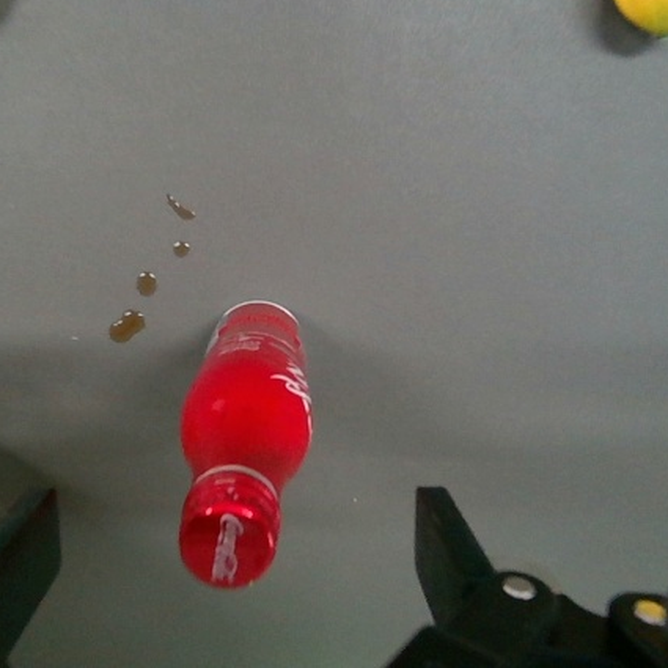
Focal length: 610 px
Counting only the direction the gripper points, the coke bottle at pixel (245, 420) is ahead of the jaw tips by 0.06 meters.
